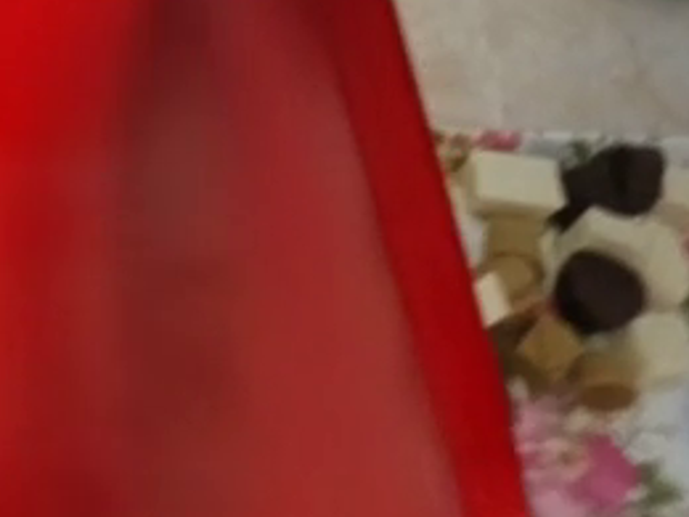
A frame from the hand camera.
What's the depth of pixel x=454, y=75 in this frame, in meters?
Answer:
0.535 m
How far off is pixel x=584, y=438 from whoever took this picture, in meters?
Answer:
0.476 m
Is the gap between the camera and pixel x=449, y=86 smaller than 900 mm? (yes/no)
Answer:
Yes
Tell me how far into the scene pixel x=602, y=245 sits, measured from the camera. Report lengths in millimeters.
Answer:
495 mm
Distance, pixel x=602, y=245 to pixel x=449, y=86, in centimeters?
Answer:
9.0 cm
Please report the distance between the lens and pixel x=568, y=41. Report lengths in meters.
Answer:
0.573 m
